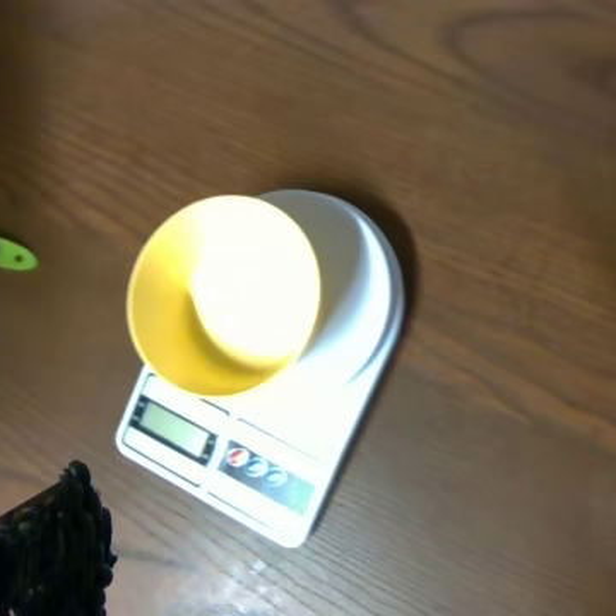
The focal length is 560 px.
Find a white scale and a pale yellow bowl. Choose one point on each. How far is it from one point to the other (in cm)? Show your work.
White scale: at (250, 447), depth ≈ 36.5 cm
Pale yellow bowl: at (223, 293), depth ≈ 36.2 cm
Difference across the image ≈ 10.3 cm
Depth difference = 36.5 - 36.2 = 0.3 cm
Straight-line distance = √(difference across the image² + depth difference²) = √(10.3² + 0.3²) = 10.3 cm
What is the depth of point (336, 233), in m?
0.36
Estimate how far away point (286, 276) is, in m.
0.35
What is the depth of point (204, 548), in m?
0.38
